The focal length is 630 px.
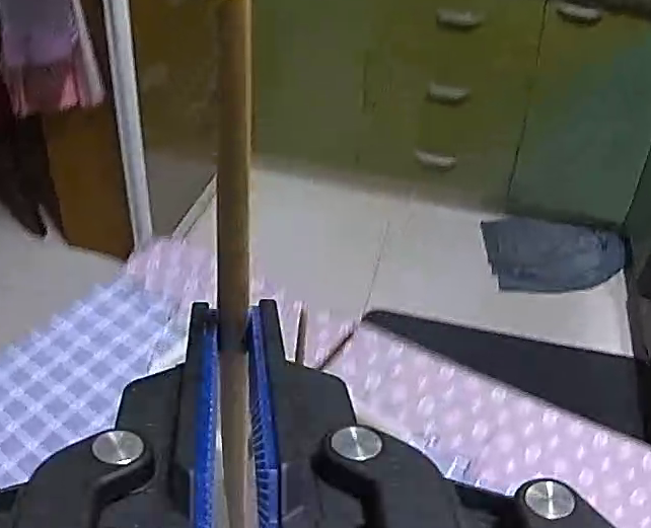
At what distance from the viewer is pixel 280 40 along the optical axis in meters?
1.732

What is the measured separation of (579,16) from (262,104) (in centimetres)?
99.7

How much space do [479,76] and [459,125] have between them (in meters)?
0.168

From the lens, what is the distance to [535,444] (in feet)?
1.671

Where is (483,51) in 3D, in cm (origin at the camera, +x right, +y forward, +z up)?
(44.6, 160.3, 56.3)

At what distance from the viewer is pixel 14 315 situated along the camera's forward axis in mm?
1514

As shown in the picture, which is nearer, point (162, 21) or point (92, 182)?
point (162, 21)

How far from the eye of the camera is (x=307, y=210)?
195.5 centimetres

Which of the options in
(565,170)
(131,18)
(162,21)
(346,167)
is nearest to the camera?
(131,18)

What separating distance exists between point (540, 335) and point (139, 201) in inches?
43.22

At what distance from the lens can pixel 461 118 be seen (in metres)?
1.759

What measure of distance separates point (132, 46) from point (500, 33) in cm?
96.5

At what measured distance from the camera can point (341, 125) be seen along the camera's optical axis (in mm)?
1878

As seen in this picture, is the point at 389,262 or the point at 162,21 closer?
the point at 162,21

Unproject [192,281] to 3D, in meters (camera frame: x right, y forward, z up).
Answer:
(-0.137, 0.638, -0.019)

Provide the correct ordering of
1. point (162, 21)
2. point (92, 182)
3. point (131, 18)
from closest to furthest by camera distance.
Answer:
point (131, 18), point (162, 21), point (92, 182)

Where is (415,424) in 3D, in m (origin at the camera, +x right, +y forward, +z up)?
(0.079, 0.522, -0.137)

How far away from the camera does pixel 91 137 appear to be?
1.441 m

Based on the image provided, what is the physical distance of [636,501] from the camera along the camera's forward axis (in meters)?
0.462

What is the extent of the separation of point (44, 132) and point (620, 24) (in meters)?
1.560

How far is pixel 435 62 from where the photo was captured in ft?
5.459

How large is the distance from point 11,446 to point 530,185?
1698 millimetres

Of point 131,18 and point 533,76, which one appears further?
point 533,76
